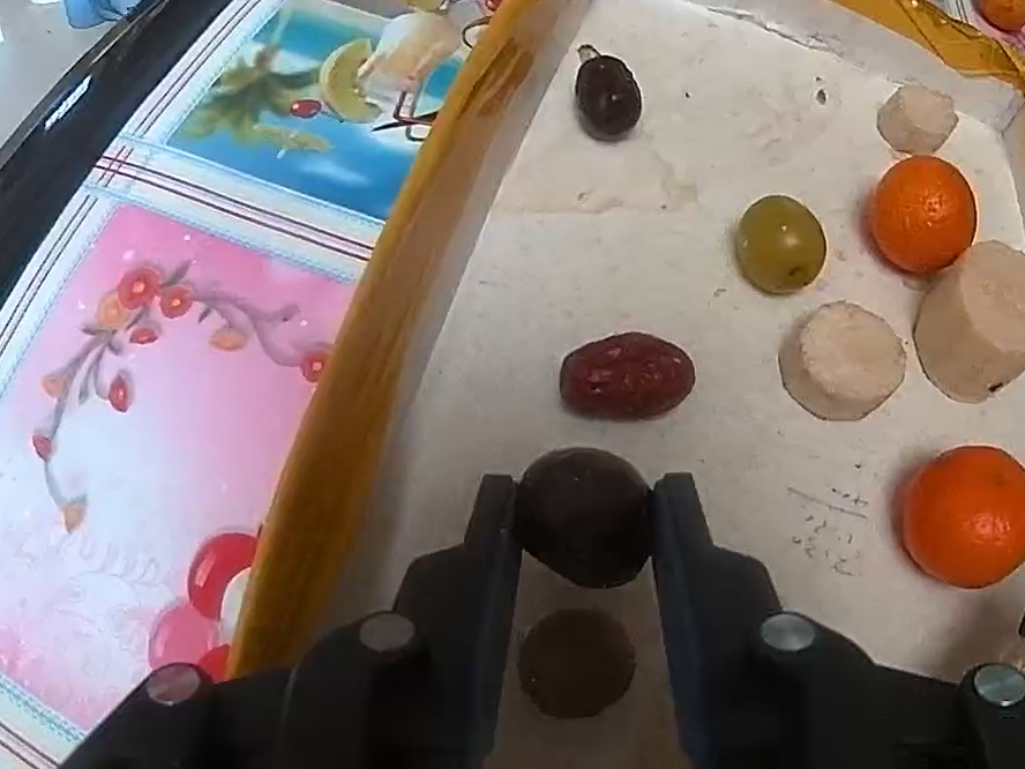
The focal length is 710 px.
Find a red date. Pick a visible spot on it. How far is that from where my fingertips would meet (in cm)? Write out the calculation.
Where the fingertips would meet: pixel (581, 497), depth: about 13.1 cm
Red date: pixel (628, 374), depth: about 15.1 cm
Ahead = object depth - fingertip depth = 15.1 - 13.1 = 2.0 cm
Right of the fingertips: about 1.0 cm
Down from the fingertips: about -2.2 cm
Total distance = sqrt(ahead^2 + right^2 + down^2) = sqrt(2.0^2 + 1.0^2 + (-2.2)^2) = 3.1 cm
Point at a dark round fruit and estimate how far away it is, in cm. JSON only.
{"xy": [583, 505], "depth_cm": 10.8}
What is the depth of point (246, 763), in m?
0.064
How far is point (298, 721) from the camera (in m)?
0.061
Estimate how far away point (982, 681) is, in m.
0.063
